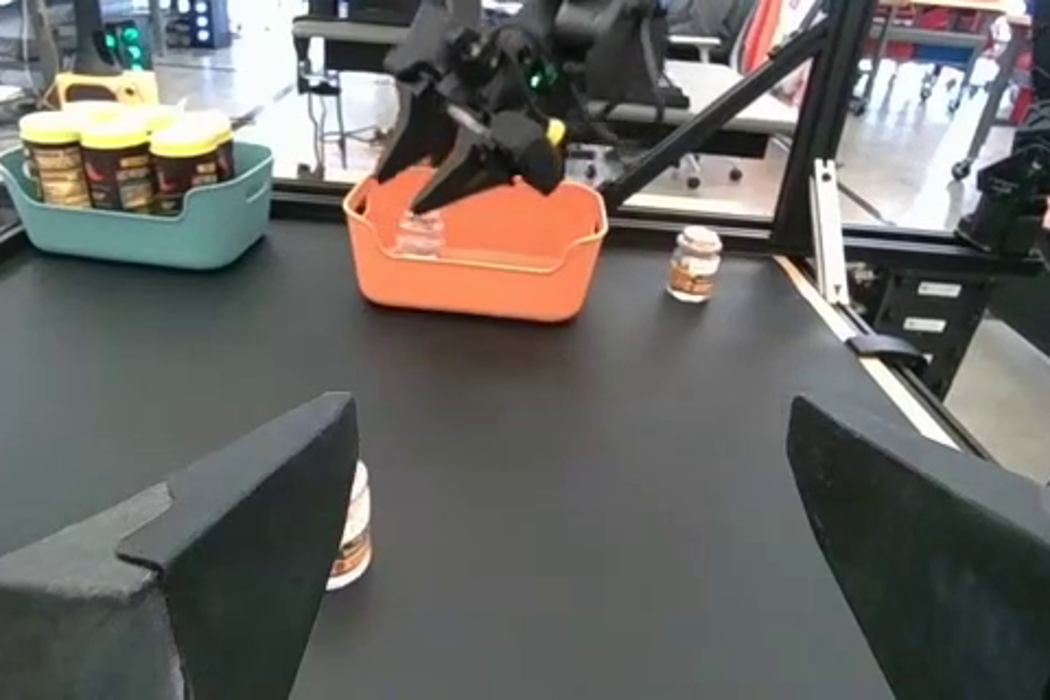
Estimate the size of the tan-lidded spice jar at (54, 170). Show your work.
Physical size: about 7.4 cm
Opposite edges: (48, 113), (59, 204)
Size in the image = sqrt((59 - 48)^2 + (204 - 113)^2) = 92 px
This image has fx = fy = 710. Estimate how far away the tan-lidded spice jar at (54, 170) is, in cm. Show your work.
Distance = focal length * physical size / size in the image = 710 * 7.4 / 92 = 57.1 cm
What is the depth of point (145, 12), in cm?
432.7
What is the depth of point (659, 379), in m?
0.513
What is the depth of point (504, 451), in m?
0.427
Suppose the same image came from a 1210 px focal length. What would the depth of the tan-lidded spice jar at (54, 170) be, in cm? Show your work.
Distance = focal length * physical size / size in the image = 1210 * 7.4 / 92 = 97.3 cm
